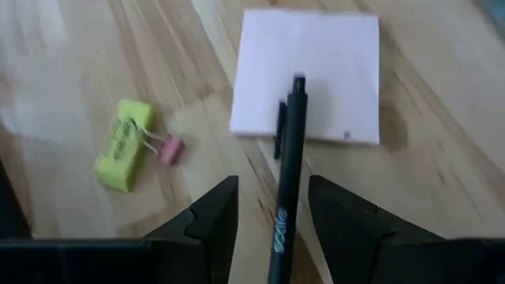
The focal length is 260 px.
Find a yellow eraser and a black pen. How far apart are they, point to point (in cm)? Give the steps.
Yellow eraser: at (118, 158), depth: about 13.9 cm
Black pen: at (289, 138), depth: about 12.0 cm
Gap across the image: about 9.1 cm
Depth gap = 13.9 - 12.0 = 1.9 cm
Total distance = sqrt(gap across the image^2 + depth gap^2) = sqrt(9.1^2 + 1.9^2) = 9.3 cm
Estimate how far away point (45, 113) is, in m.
0.160
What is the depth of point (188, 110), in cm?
14.9
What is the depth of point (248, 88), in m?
0.142
